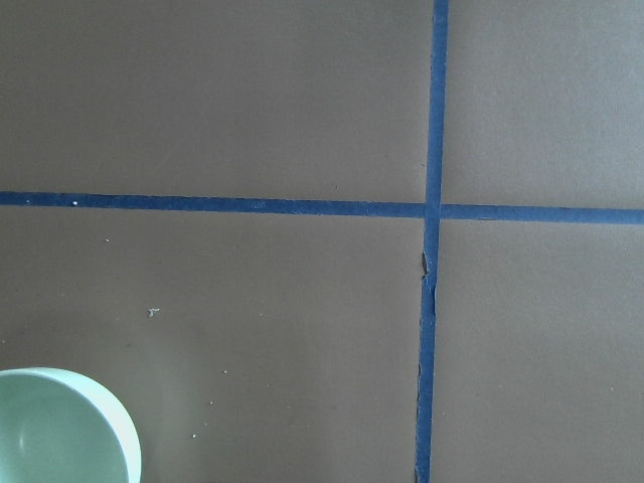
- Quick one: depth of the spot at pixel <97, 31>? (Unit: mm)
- It's about 328 millimeters away.
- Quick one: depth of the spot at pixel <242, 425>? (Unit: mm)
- It's about 327 millimeters away.
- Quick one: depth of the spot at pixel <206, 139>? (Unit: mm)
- It's about 325 millimeters away.
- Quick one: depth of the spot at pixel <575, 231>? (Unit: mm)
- It's about 314 millimeters away.
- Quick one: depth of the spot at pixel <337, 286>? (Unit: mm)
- It's about 322 millimeters away.
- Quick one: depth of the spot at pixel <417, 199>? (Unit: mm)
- It's about 319 millimeters away.
